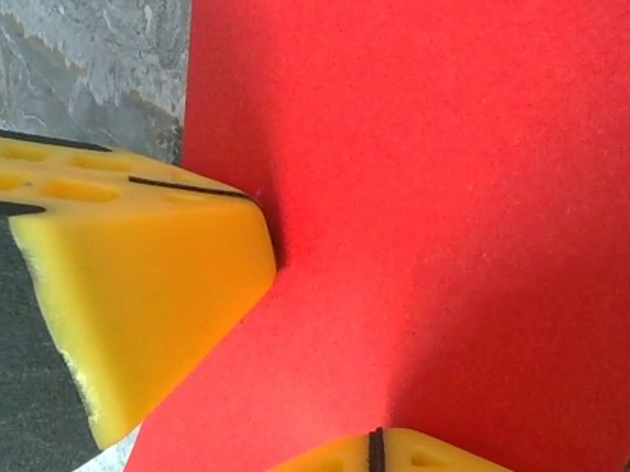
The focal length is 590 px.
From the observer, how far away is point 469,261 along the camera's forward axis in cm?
7.8

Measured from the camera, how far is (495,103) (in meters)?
0.072

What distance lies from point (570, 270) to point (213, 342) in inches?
2.20

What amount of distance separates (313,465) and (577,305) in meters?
0.040

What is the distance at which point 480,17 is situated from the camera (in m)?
0.071

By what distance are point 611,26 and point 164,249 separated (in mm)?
65

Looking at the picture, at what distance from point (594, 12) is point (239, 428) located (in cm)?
10.1

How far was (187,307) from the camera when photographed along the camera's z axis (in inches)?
3.62

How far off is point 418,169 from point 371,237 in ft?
0.045

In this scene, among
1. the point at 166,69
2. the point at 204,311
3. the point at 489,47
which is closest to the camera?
the point at 489,47

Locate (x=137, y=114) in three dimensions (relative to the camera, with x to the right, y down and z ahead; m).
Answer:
(-0.038, -0.026, 0.133)

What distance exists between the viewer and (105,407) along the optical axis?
8.5 centimetres

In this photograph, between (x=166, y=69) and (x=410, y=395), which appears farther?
(x=166, y=69)

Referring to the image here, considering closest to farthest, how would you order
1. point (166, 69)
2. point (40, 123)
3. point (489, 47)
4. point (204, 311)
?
1. point (489, 47)
2. point (204, 311)
3. point (166, 69)
4. point (40, 123)

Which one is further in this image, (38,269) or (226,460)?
(226,460)

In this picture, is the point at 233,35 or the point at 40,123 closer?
the point at 233,35

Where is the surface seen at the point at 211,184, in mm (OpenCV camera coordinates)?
(-18, -9, 109)

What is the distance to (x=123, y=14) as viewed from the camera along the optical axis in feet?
0.426

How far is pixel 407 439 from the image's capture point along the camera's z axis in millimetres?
85

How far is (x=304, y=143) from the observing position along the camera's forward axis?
9.7cm

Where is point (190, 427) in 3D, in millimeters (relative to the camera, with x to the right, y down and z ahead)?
(-28, 44, 139)

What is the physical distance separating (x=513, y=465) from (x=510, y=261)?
0.029 meters

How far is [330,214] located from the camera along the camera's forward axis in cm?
9.5
